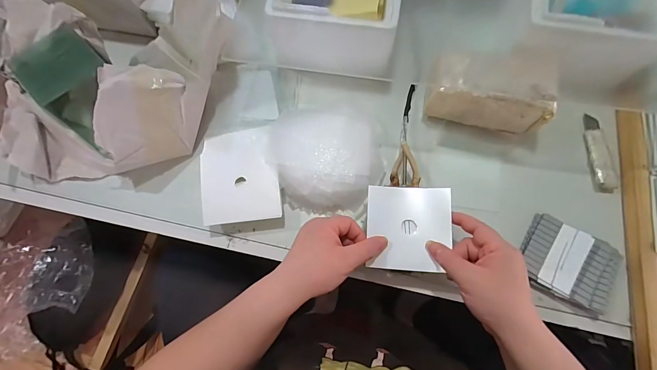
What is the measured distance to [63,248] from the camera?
1.762 ft

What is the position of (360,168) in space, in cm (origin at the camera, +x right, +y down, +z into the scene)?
(4.0, -2.0, 40.5)

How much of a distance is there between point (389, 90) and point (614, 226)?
0.34 m

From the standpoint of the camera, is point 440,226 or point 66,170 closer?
point 440,226

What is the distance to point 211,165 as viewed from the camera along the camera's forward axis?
16.70 inches

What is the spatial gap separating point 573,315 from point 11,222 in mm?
966

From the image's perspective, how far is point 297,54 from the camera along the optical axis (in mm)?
502

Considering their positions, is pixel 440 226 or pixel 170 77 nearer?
pixel 440 226

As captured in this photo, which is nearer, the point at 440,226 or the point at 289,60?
the point at 440,226

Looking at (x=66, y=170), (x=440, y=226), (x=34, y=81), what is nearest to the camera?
(x=440, y=226)

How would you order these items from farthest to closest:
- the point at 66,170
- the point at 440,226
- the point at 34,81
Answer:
the point at 66,170 > the point at 34,81 > the point at 440,226

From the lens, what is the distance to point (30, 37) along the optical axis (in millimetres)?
433

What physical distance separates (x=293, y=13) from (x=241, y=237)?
29.2 cm

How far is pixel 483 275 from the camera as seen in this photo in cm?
31.7

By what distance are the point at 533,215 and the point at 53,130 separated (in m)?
0.65

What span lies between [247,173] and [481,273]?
290mm

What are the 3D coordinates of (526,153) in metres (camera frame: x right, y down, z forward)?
(0.275, -0.044, 0.456)

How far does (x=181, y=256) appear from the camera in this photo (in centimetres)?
66.6

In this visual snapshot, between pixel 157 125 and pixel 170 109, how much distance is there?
0.03 meters

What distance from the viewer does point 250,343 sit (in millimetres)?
316

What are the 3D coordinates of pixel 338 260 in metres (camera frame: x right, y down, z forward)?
(0.010, 0.077, 0.338)

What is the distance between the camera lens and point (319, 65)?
0.50m

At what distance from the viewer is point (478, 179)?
44.5 centimetres
